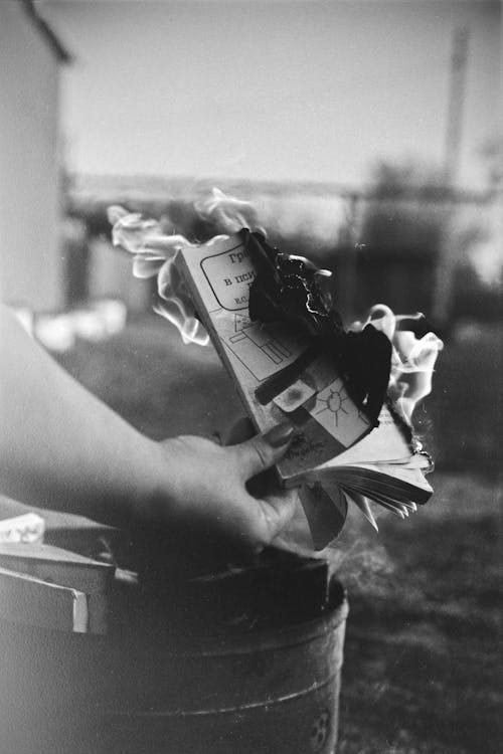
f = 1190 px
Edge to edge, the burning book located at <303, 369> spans 107 mm.
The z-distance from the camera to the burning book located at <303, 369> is 744 mm.
